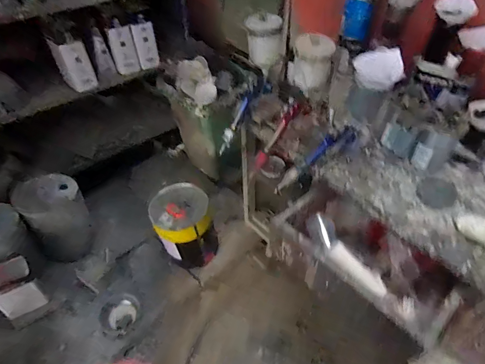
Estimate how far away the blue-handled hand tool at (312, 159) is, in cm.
99.9
